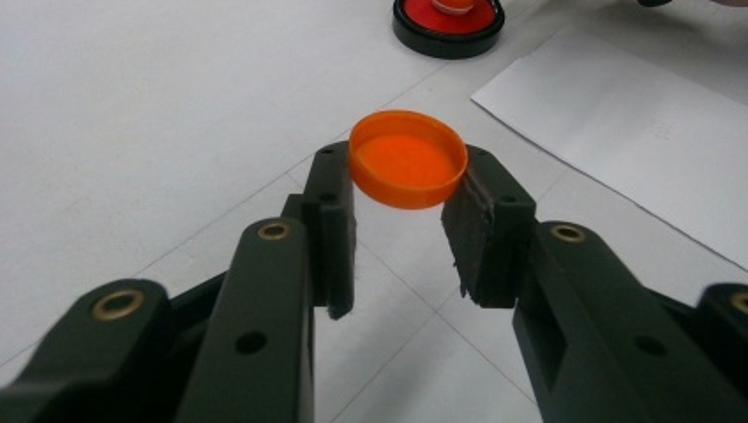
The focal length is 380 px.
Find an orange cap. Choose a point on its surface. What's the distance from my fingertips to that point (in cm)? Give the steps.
Where the fingertips would meet: pixel (391, 195), depth ≈ 10.8 cm
Orange cap: pixel (406, 161), depth ≈ 10.6 cm
Forward = object depth - fingertip depth = 10.6 - 10.8 = -0.2 cm
Right of the fingertips ≈ 0.4 cm
Down from the fingertips ≈ -0.9 cm
Total distance = sqrt(forward^2 + right^2 + down^2) = sqrt((-0.2)^2 + 0.4^2 + (-0.9)^2) = 1.0 cm
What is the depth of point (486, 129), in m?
0.198
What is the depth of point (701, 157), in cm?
19.0
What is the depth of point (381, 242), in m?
0.161
